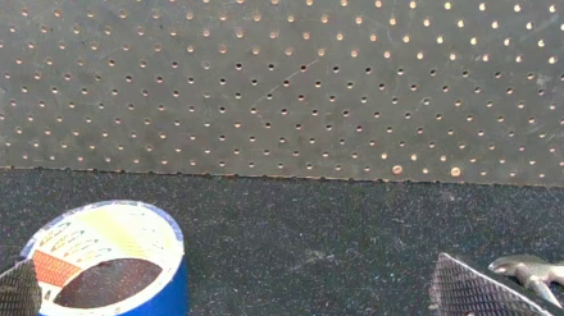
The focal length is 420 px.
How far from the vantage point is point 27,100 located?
0.33 m

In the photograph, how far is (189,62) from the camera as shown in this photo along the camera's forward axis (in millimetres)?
327

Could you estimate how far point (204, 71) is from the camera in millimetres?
332

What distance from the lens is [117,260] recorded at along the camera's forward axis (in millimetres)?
291

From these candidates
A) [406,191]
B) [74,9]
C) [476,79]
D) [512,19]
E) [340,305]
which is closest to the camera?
[340,305]

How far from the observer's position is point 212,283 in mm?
283

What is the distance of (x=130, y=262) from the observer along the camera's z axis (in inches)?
11.41

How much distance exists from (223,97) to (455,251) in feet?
0.70

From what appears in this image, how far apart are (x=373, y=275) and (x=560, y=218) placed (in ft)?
0.59

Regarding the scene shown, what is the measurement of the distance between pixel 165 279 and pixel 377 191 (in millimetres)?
215

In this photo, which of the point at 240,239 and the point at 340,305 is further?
the point at 240,239

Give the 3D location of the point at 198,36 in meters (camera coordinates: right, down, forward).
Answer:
(-0.066, -0.095, 0.318)

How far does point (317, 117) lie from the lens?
1.173 ft

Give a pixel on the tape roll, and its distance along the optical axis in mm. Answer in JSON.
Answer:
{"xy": [105, 276], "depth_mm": 279}

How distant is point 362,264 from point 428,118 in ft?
0.45

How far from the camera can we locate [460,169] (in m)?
0.39

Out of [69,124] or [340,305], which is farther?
[69,124]

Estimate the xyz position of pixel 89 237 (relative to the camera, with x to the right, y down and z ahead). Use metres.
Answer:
(-0.128, 0.053, 0.268)
